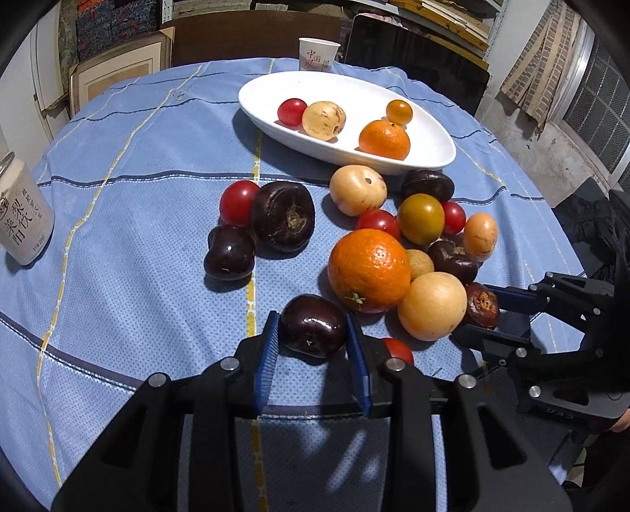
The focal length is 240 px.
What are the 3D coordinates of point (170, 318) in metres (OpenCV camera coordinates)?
(-0.079, 0.033, 0.117)

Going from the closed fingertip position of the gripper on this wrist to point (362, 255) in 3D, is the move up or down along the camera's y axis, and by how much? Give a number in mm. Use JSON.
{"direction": "up", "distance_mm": 37}

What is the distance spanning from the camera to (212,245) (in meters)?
0.122

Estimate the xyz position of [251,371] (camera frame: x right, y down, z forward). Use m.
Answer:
(-0.021, 0.039, 0.076)

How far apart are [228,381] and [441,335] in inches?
4.34

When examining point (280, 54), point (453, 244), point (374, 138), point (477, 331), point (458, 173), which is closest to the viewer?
point (477, 331)

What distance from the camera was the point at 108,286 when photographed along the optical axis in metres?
0.115

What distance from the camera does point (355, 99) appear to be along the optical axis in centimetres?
30.3

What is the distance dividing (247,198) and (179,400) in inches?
4.48

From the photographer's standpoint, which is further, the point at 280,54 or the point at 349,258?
the point at 280,54

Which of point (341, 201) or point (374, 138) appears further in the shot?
point (374, 138)

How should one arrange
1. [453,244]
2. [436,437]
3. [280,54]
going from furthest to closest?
[280,54] > [453,244] > [436,437]

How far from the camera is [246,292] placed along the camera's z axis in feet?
0.444

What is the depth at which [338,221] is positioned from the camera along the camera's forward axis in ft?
0.571

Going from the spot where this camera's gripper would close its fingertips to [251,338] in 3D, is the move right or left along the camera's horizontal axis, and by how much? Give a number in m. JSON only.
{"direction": "left", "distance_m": 0.025}

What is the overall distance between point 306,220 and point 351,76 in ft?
1.527

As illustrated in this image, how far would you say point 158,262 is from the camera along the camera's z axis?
13.3 cm

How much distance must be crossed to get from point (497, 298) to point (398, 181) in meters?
0.140

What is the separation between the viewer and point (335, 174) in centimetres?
15.9

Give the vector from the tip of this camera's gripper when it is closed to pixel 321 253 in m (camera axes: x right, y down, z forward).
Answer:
(0.007, -0.039, 0.028)

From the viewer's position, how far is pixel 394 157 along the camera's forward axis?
187 mm

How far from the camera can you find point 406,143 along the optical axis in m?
0.184

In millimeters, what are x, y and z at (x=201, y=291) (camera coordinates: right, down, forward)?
(-64, 19, 130)

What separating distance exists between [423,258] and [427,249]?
0.045 m

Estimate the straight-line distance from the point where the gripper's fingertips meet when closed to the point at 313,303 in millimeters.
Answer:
22

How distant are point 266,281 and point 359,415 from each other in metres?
0.094

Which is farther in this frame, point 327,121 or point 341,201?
point 327,121
